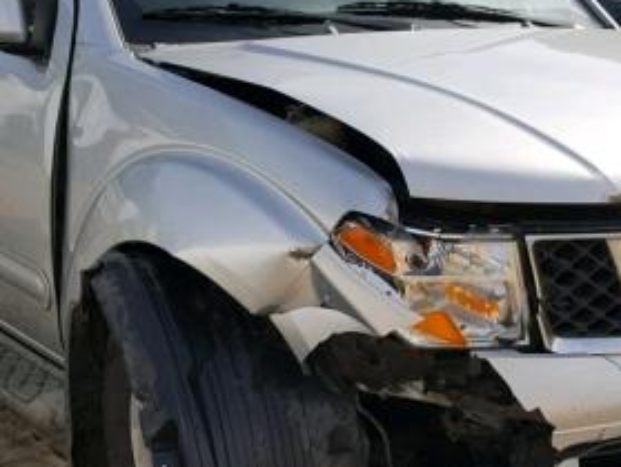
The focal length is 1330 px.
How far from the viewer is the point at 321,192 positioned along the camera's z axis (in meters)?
2.57

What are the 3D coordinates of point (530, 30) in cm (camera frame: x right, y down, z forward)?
(61, -57, 367)

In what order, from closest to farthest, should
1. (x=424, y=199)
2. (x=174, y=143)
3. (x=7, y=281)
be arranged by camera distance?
(x=424, y=199) < (x=174, y=143) < (x=7, y=281)

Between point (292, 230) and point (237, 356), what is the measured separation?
0.97 ft

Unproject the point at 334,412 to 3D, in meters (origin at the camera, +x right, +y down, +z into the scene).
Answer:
(0.05, 0.35, 2.62)

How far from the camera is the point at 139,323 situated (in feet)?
9.13

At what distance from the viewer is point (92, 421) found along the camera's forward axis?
129 inches

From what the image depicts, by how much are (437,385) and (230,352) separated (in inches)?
18.1

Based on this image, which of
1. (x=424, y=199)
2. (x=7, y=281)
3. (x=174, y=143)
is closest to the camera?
(x=424, y=199)

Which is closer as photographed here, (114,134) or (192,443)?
(192,443)

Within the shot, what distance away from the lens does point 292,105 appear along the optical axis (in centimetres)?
278

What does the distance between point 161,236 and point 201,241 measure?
0.15m

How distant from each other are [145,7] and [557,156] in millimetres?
1284

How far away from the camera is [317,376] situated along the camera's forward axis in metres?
2.66

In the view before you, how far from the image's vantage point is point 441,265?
8.13 ft

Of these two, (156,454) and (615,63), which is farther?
(615,63)

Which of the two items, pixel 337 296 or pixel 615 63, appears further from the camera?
pixel 615 63

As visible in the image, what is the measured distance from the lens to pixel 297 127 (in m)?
2.74

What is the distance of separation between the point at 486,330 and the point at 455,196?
10.1 inches

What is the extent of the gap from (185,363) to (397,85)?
0.76m

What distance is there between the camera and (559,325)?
8.18 ft

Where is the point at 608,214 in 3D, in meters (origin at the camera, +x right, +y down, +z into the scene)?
(0.57, -0.04, 2.51)

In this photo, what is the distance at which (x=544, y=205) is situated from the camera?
2490 mm
